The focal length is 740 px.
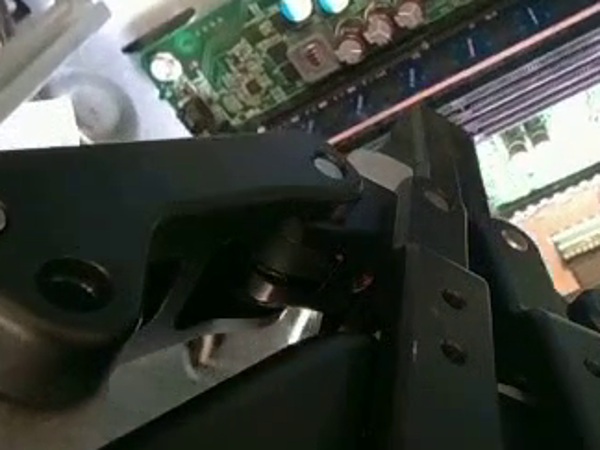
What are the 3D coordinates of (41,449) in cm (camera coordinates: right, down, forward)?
(-2.2, 1.9, 6.9)

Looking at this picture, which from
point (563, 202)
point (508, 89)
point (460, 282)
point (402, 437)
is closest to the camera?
point (402, 437)

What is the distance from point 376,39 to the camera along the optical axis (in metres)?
0.181

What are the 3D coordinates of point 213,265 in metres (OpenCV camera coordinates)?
(-0.012, 0.006, 0.107)

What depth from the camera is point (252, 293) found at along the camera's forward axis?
0.356 feet

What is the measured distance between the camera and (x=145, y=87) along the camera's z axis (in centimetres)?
22.2

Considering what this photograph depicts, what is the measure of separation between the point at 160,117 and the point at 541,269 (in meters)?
0.144

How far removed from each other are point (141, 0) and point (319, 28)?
0.050 m

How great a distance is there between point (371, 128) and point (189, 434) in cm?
11.3

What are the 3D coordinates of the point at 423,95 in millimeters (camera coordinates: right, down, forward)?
(29, -30, 168)

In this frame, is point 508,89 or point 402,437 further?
point 508,89

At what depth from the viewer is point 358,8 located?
0.619 feet

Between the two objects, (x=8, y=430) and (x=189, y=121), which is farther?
(x=189, y=121)

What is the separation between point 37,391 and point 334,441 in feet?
0.092

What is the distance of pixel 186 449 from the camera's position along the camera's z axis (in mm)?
68

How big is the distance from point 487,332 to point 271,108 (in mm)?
133

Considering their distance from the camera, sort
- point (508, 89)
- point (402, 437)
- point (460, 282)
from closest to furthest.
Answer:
point (402, 437), point (460, 282), point (508, 89)

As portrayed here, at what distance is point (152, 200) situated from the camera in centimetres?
8.8

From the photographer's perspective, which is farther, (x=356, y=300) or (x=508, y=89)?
(x=508, y=89)

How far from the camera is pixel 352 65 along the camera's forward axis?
7.56 inches

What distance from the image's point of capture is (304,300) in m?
0.110

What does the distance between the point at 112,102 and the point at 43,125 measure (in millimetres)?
36

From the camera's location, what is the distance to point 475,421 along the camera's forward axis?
0.073 metres
